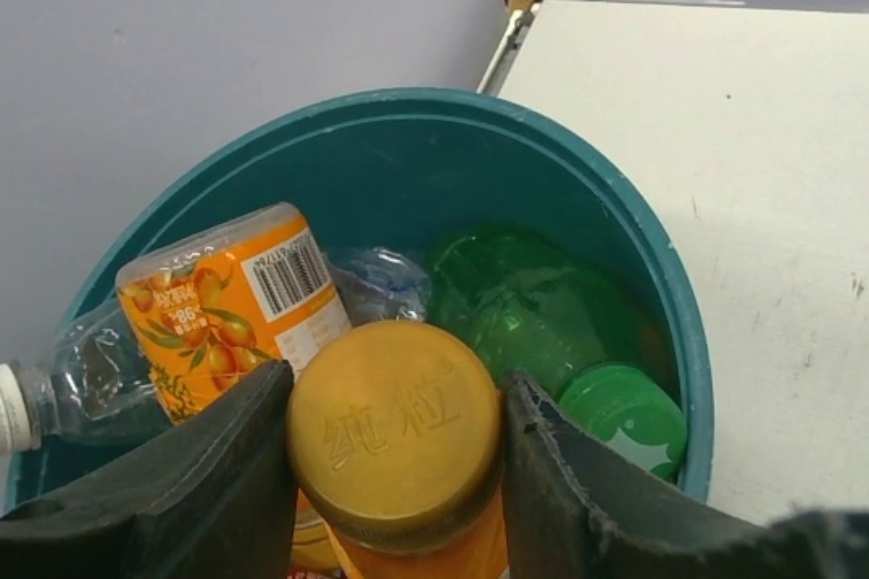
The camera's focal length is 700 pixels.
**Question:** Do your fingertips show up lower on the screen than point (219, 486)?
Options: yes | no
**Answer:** no

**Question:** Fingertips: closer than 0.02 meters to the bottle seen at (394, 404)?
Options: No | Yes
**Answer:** No

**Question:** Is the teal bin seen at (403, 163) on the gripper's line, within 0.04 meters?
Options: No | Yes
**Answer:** No

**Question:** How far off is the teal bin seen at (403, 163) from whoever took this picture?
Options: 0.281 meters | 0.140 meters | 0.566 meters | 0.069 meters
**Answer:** 0.281 meters

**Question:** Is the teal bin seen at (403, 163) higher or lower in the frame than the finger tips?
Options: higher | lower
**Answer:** higher

